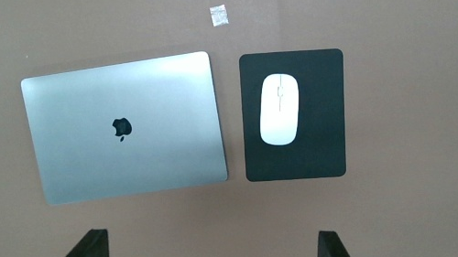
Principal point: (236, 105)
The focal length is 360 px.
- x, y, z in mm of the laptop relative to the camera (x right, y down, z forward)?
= (-168, 37, 563)
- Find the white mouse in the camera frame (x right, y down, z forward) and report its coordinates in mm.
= (69, -3, 566)
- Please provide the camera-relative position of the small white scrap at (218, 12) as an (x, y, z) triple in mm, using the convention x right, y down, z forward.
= (-28, -145, 552)
